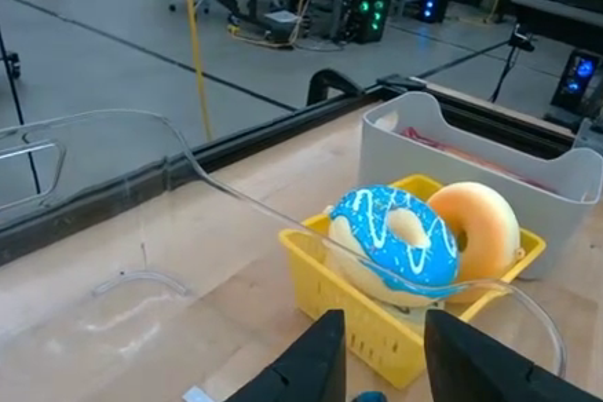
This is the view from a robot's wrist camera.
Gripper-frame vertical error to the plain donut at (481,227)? The gripper's vertical error to the plain donut at (481,227), expressed in its own frame, is 1.2in down.
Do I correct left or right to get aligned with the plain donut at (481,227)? For alignment with the plain donut at (481,227), the direction of travel is right.
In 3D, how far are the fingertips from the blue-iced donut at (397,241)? Distance from the claw tips to the blue-iced donut at (397,241) is estimated at 5.7in.
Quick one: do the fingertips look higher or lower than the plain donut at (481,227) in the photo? In the photo, the fingertips appear lower than the plain donut at (481,227).
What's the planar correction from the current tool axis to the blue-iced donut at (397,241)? To line the gripper up with the blue-iced donut at (397,241) in its own frame, it should move 0.8in to the right and 1.1in down.
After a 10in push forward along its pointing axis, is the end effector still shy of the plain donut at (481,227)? no
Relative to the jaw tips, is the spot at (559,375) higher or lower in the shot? In the shot, the spot at (559,375) appears lower than the jaw tips.
